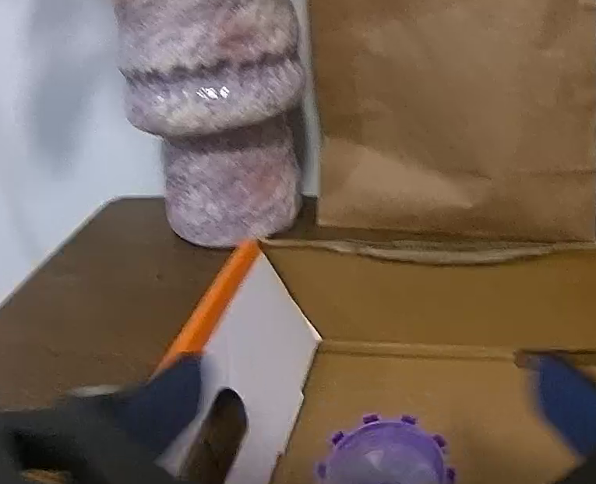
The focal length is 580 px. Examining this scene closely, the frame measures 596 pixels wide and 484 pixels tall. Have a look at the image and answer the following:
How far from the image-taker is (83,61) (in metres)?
0.522

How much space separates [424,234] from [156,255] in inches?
8.07

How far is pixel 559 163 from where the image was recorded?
36.8 cm

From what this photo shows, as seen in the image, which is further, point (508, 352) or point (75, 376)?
point (75, 376)

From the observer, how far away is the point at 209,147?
400 millimetres

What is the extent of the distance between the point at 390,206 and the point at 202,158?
0.140 meters

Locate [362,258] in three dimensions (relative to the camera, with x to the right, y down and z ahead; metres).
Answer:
(0.032, 0.008, 0.284)

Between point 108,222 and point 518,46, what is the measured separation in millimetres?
369

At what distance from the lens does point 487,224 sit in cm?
39.4

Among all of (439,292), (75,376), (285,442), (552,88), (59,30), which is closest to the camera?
(285,442)

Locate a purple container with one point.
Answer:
(376, 482)

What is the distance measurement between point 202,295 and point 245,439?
16.6 centimetres

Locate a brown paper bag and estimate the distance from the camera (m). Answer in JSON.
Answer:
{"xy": [453, 46], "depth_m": 0.363}

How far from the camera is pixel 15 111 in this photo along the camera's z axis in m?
0.573

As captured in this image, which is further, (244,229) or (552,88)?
(244,229)

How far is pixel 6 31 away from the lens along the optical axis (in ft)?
1.735

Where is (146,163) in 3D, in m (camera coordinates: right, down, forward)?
(-0.150, -0.076, 0.557)

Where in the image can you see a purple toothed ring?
(384, 444)

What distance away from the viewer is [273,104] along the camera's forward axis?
1.254 ft

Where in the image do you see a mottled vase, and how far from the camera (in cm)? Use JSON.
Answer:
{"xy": [203, 86], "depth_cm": 36.4}

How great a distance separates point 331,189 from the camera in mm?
442

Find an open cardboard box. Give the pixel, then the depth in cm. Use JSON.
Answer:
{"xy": [531, 295], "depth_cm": 27.1}
